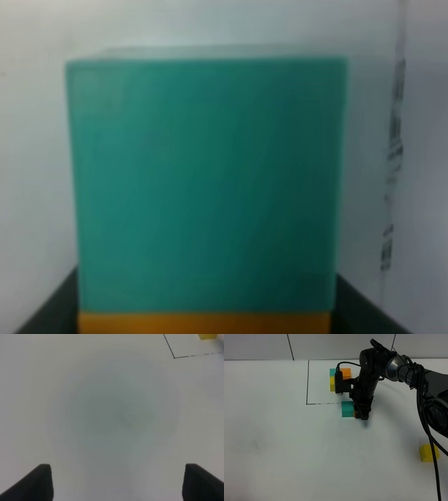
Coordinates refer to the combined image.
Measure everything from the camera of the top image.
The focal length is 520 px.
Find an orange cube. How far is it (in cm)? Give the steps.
Location: (204, 332)
Edges: (79, 332), (329, 332)
Size in pixels = 329 − 79 = 250 px
Actual size ≈ 4.5 cm
Distance = focal length × actual size / size in pixels = 520 × 4.5 / 250 = 9.4 cm
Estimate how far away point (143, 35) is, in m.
0.121
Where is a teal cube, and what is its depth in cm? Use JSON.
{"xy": [207, 183], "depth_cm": 8.6}
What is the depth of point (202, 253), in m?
0.089
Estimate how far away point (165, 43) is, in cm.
12.2
